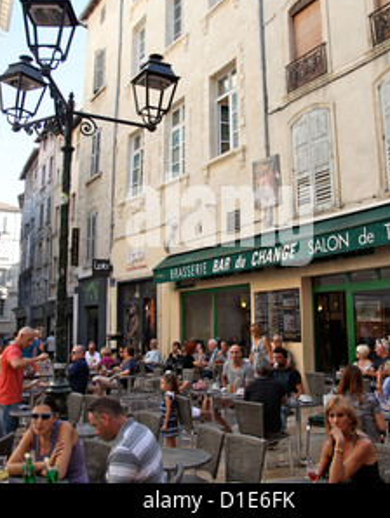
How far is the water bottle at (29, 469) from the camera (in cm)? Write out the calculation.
Edge pixels: (30, 451), (29, 483)
True size ~ 20.2 cm
Apparent size = sqrt((30 - 29)**2 + (483 - 451)**2) = 32 px
Focal length ~ 480 px
Depth = focal length * true size / apparent size = 480 * 20.2 / 32 = 303.0 cm
